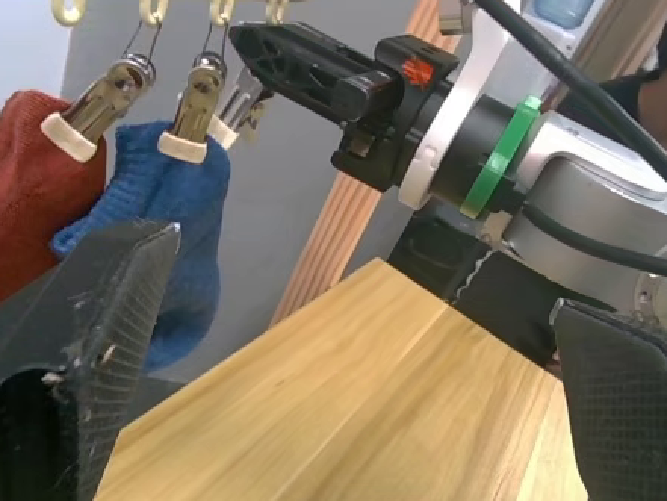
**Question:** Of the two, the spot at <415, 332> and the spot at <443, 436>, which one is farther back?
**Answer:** The spot at <415, 332>

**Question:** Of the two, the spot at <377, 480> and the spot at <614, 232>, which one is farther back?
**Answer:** The spot at <377, 480>

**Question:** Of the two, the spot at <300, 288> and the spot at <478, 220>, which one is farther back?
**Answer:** The spot at <300, 288>

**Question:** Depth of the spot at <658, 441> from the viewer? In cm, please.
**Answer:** 7.4 cm

